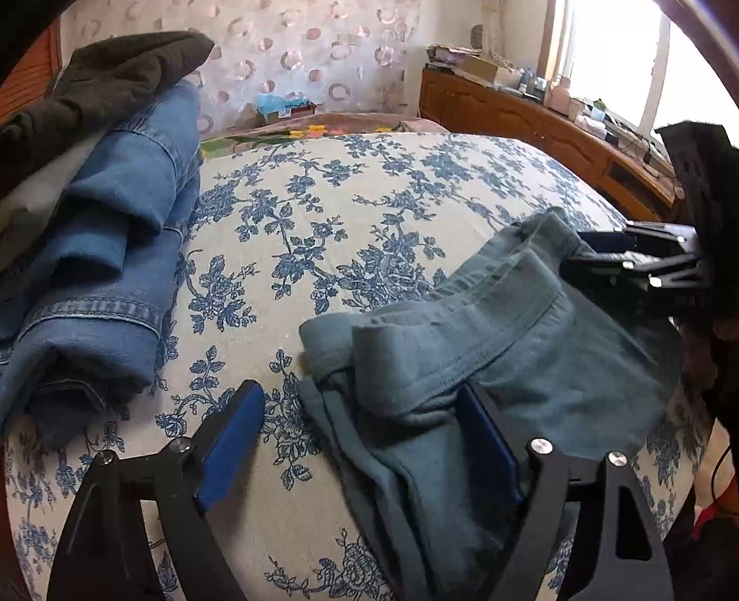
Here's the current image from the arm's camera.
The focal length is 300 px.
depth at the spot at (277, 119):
147.5 centimeters
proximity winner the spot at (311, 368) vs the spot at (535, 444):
the spot at (535, 444)
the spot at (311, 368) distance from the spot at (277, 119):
183.2 centimeters
